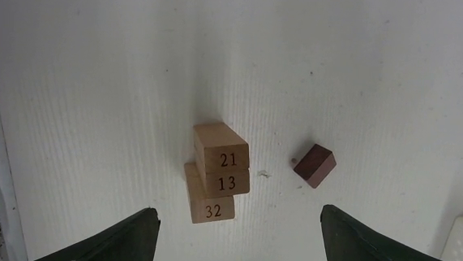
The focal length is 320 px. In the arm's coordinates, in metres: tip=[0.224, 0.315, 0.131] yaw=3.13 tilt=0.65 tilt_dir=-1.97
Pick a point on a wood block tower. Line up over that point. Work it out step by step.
Wood block tower: pixel (220, 175)
Spot straight below the gripper: (225, 193)
Offset right in the image ≈ -0.003 m
Offset up in the image ≈ 0.011 m
Image right, in the arm's axes = (cos(yaw), sin(yaw)) = (cos(3.13), sin(3.13)) = (-1.000, 0.012)
Image up, in the arm's axes = (-sin(yaw), cos(yaw)) = (-0.012, -1.000)
Move = offset right * image right + offset up * image up = -0.003 * (-1.000, 0.012) + 0.011 * (-0.012, -1.000) = (0.003, -0.011) m
New position = tip + move = (0.224, 0.315) + (0.003, -0.011) = (0.227, 0.304) m
Length of the move = sqrt(0.003^2 + (-0.011)^2) = 0.011 m
Lined up before moving (within 0.02 m)? 0.011 < 0.02, so yes
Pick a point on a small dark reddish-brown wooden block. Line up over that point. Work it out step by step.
Small dark reddish-brown wooden block: pixel (315, 165)
Spot straight below the gripper: (225, 193)
Offset right in the image ≈ 0.082 m
Offset up in the image ≈ -0.004 m
Image right, in the arm's axes = (cos(yaw), sin(yaw)) = (cos(3.13), sin(3.13)) = (-1.000, 0.012)
Image up, in the arm's axes = (-sin(yaw), cos(yaw)) = (-0.012, -1.000)
Move = offset right * image right + offset up * image up = 0.082 * (-1.000, 0.012) + (-0.004) * (-0.012, -1.000) = (-0.082, 0.005) m
New position = tip + move = (0.224, 0.315) + (-0.082, 0.005) = (0.142, 0.320) m
Length of the move = sqrt((-0.082)^2 + 0.005^2) = 0.082 m
Lined up before moving (within 0.02 m)? 0.082 >= 0.02, so no
